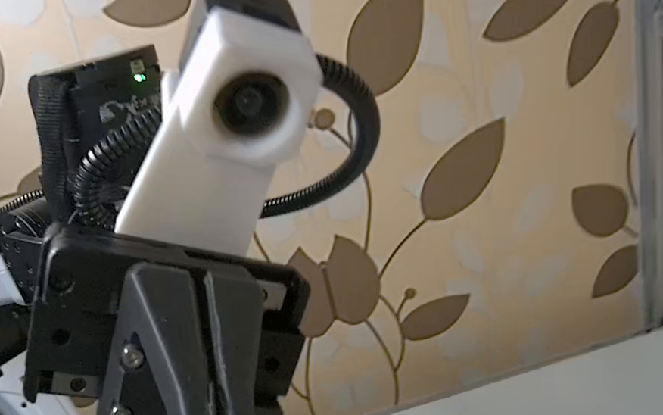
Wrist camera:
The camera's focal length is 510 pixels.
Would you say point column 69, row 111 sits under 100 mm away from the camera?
No.

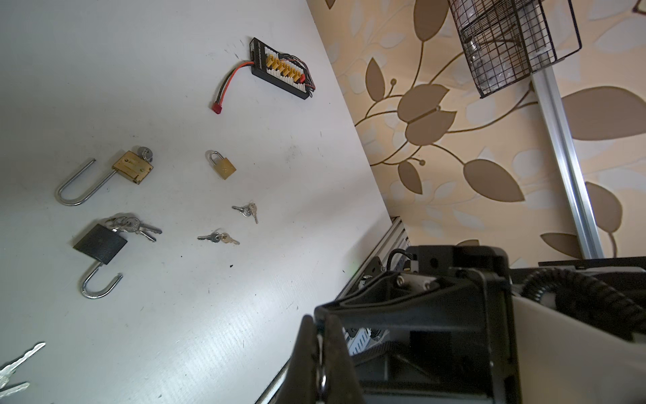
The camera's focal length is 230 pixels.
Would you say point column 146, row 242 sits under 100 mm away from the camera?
No.

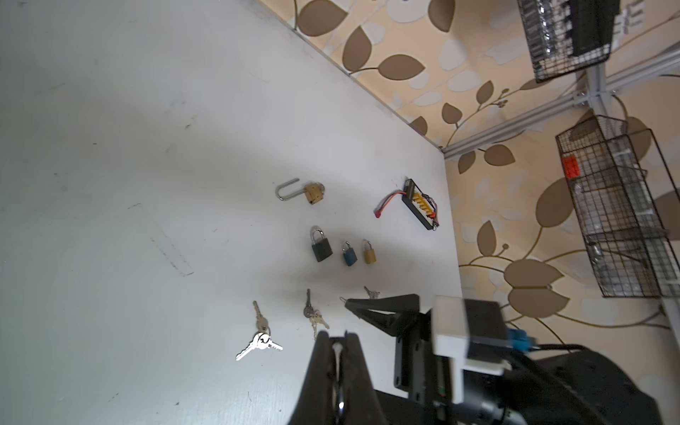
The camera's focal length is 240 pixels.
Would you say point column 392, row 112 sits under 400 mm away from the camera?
No.

